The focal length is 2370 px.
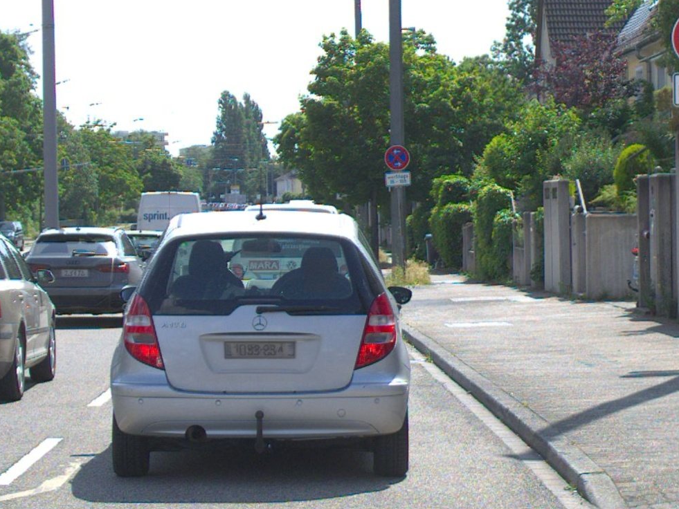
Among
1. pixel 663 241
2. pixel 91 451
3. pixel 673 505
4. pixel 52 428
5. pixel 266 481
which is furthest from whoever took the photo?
pixel 663 241

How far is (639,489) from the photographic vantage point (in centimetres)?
1304

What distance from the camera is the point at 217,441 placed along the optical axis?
1342cm

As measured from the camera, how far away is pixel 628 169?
51284 millimetres

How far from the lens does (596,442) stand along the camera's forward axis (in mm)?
15156

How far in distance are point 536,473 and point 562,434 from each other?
1546 millimetres

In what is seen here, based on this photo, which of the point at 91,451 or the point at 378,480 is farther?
the point at 91,451

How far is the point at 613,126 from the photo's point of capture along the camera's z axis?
62.2 m

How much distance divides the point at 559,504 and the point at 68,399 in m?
8.10

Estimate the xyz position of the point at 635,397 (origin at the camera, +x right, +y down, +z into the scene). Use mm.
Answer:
(2309, 1109, 18534)

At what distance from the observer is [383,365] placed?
13.3 meters

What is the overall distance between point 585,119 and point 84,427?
4369 cm

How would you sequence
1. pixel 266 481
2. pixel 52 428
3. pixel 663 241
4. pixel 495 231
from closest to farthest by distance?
pixel 266 481
pixel 52 428
pixel 663 241
pixel 495 231

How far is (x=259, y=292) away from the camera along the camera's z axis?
14085mm

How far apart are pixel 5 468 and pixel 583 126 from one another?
46.2 meters

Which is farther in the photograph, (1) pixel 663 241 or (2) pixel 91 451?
(1) pixel 663 241

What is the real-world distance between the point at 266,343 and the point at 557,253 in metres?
35.6

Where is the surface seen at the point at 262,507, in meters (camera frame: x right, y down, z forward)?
(-0.41, 1.34, 12.61)

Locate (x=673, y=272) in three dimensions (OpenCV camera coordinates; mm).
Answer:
(4636, 251, 32874)

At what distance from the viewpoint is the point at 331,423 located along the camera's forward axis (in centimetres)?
1310

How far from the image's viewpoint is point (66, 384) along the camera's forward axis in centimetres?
2181

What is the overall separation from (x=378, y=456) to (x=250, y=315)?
3.93 ft

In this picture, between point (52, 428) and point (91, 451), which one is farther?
point (52, 428)
